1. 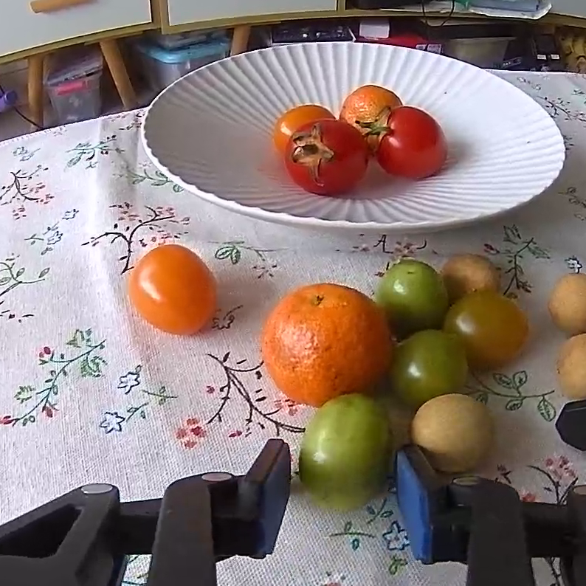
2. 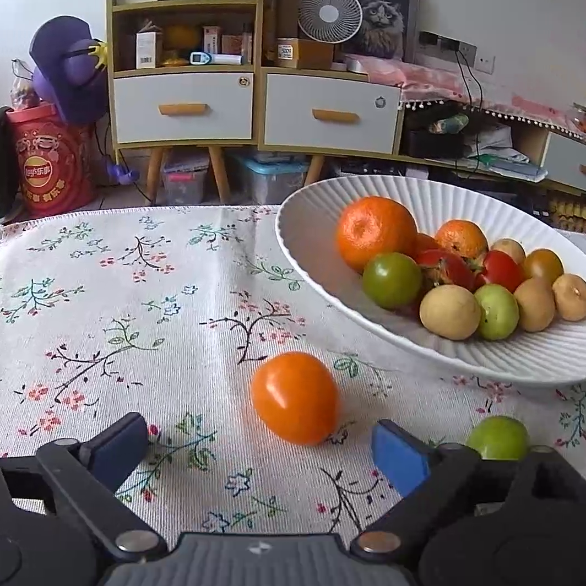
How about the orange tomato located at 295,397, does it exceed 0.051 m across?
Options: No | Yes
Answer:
No
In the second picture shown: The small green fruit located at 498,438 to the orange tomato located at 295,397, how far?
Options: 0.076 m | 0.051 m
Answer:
0.076 m
